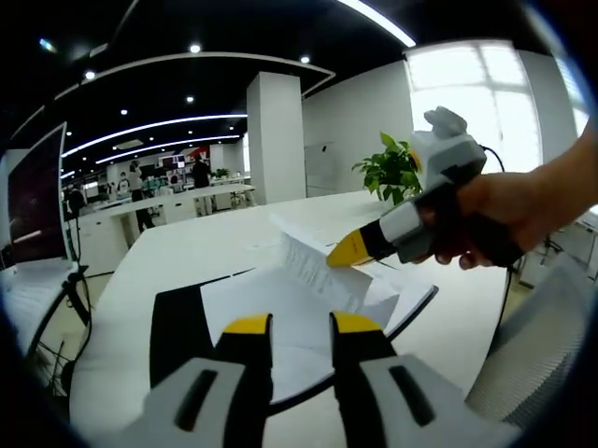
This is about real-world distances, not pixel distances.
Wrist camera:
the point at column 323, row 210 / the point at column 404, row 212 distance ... 0.839 m
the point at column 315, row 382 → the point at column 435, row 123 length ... 0.291 m
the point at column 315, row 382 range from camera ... 0.167 m
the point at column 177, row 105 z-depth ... 3.251 m
